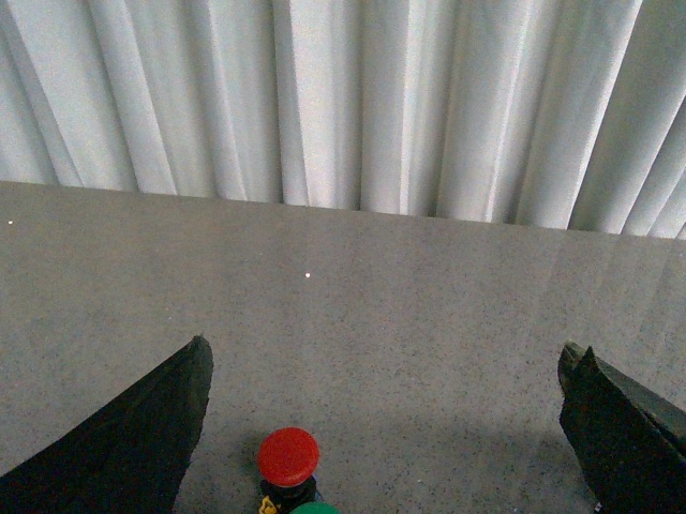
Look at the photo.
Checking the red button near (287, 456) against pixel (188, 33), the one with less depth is the red button near (287, 456).
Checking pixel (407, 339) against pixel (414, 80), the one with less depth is pixel (407, 339).
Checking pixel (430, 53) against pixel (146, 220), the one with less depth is pixel (430, 53).
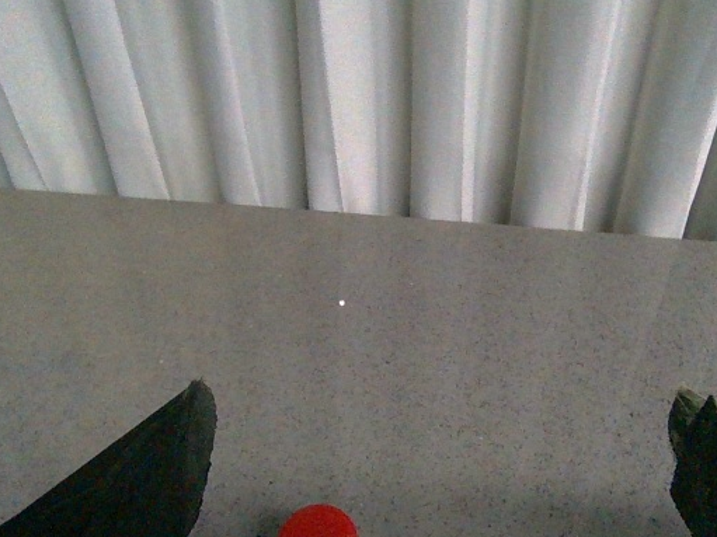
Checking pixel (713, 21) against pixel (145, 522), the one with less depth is pixel (145, 522).
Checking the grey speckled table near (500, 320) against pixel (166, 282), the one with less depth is the grey speckled table near (500, 320).
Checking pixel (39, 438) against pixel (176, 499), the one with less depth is pixel (176, 499).
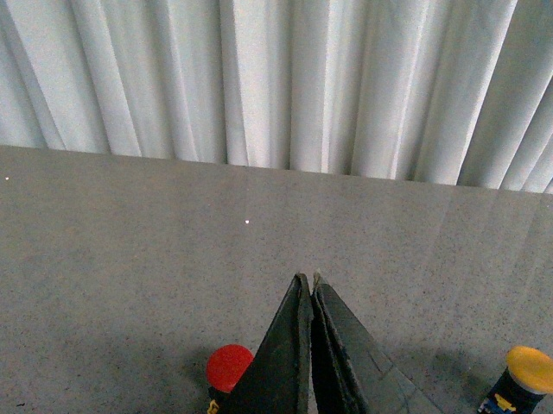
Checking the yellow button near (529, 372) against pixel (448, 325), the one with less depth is the yellow button near (529, 372).
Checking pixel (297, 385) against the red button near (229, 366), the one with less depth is pixel (297, 385).
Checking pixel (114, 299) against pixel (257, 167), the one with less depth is pixel (114, 299).
